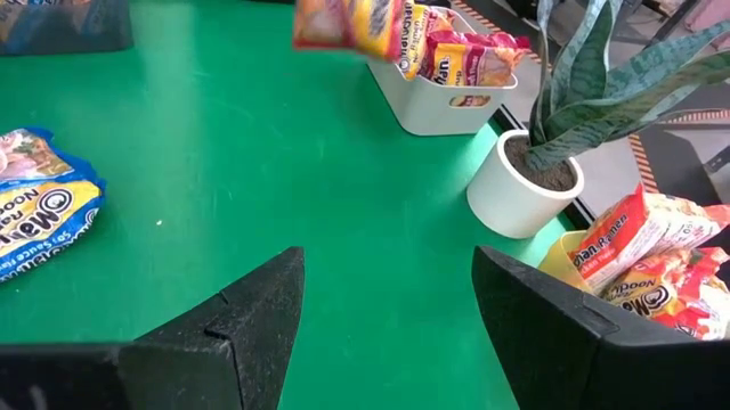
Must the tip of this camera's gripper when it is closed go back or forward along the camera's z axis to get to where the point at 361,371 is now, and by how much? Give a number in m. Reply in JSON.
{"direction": "forward", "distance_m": 0.168}

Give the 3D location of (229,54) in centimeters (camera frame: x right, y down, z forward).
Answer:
(-17.6, -19.9, 49.0)

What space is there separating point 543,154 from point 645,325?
1.005 feet

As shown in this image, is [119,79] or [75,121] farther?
[119,79]

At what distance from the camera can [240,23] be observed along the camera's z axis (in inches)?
21.51

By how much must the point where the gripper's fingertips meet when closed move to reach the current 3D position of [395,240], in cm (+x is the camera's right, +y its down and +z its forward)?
(2.0, 1.6, 25.1)

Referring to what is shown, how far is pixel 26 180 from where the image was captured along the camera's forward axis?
11.13 inches

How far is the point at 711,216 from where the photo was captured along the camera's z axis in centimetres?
30.1

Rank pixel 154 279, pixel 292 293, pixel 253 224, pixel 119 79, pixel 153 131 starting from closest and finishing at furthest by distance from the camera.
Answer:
pixel 292 293, pixel 154 279, pixel 253 224, pixel 153 131, pixel 119 79

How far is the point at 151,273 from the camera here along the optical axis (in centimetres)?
28.5

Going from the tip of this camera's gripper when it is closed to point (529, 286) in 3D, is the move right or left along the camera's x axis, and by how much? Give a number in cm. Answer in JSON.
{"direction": "right", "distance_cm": 2.6}

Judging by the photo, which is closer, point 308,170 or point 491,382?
point 491,382

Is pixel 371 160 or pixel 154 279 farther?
pixel 371 160

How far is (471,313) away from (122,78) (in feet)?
1.455

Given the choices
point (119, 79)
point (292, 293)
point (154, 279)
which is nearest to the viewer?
point (292, 293)

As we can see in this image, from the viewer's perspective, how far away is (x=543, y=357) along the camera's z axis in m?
0.079

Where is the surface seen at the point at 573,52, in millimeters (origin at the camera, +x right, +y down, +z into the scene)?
(177, -128, 313)

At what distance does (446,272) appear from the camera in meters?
0.350

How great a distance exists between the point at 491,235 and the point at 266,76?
1.096 ft

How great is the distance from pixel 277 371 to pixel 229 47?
0.511 metres

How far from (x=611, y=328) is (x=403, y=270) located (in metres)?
0.280

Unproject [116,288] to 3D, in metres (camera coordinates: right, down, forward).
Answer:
(-0.181, 0.062, 0.273)

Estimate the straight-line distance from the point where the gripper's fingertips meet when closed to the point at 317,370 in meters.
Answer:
0.195

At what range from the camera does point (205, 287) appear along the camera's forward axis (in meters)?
0.289

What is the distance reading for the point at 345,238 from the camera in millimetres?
348

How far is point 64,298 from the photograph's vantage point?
260 mm

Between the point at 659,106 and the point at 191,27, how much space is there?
538 mm
